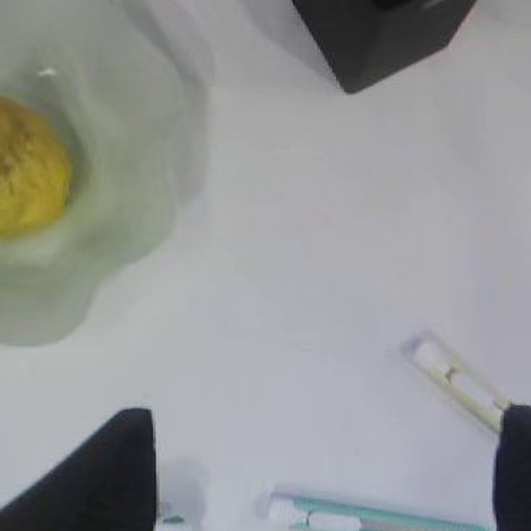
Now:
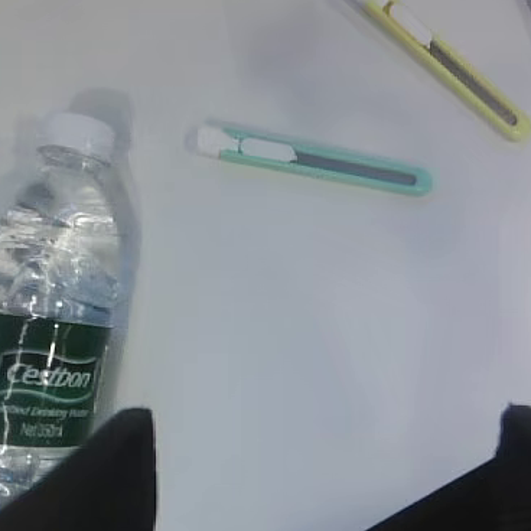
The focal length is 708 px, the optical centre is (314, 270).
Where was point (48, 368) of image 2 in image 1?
out of view
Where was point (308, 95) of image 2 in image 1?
[373, 456]
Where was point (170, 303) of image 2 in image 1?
out of view
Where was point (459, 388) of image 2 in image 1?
out of view
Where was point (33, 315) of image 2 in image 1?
out of view
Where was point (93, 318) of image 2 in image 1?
out of view
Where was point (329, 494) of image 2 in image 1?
out of view
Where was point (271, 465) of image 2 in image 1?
out of view
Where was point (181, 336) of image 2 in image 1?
out of view
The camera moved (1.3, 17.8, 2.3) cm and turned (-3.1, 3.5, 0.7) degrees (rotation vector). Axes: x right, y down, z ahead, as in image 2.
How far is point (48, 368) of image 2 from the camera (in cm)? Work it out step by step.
Match in image 1: out of view, so can't triangulate
Depth by eye ≈ 30.1 cm
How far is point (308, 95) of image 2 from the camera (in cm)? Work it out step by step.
Match in image 1: (373, 456)
Lens distortion: small
Corrected for the turn = (373, 456) rotated by (3.1, -3.5, -0.7) degrees = (331, 415)
Shift in y = 415 − 95 = 320 px
Pixels from centre = 415 − 270 = 145 px
Depth = (focal length × move down − pixels from centre × move ahead) ÷ shift = (708 × 17.8 − 145 × 2.3) ÷ 320 = (12602.4 − 333.5) ÷ 320 = 12268.9 ÷ 320 = 38.3 cm
